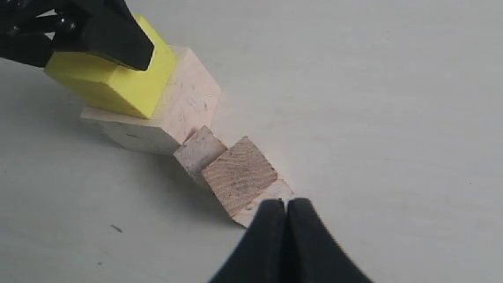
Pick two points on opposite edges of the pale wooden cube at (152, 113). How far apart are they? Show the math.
Physical size ~ 11.1 cm
Opposite edges: (114, 140), (210, 75)
Apparent size = sqrt((210 - 114)**2 + (140 - 75)**2) = 116 px
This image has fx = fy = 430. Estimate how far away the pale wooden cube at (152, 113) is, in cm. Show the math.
Depth = focal length * physical size / apparent size = 430 * 11.1 / 116 = 41.1 cm
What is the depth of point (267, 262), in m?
0.084
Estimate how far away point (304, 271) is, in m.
0.081
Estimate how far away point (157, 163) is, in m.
0.429
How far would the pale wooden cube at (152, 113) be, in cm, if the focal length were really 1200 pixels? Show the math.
Depth = focal length * physical size / apparent size = 1200 * 11.1 / 116 = 114.8 cm
